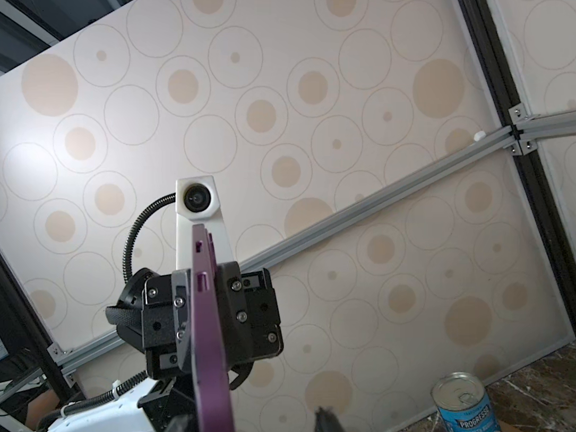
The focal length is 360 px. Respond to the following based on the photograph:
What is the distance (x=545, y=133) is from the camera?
67.9cm

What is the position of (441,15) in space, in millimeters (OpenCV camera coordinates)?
(291, -363, 736)

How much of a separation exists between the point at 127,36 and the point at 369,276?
2.116 feet

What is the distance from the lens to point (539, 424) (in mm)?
638

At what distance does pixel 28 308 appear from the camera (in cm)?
66.1

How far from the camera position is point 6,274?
0.646 metres

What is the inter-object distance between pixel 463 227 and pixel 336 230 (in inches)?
10.77

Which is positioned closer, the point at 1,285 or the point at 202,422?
the point at 202,422

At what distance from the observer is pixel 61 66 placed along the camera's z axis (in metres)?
0.634

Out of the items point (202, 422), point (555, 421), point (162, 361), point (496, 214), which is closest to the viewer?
point (202, 422)

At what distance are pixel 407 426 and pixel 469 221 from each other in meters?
0.414

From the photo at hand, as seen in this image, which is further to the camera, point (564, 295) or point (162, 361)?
point (564, 295)

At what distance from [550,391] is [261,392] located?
0.541 m

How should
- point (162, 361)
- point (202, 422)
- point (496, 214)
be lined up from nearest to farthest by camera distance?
point (202, 422) < point (162, 361) < point (496, 214)

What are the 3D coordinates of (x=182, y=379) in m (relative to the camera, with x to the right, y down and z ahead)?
(-0.103, 0.149, 0.334)

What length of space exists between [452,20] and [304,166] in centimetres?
38.8

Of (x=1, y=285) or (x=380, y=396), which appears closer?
(x=1, y=285)

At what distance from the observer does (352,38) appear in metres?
0.711

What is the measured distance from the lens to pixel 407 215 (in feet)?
2.493

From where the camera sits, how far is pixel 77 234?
0.666m

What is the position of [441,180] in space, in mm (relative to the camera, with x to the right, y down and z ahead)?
(307, -66, 762)

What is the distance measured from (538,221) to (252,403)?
2.282 feet

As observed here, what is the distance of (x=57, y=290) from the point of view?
0.671 meters
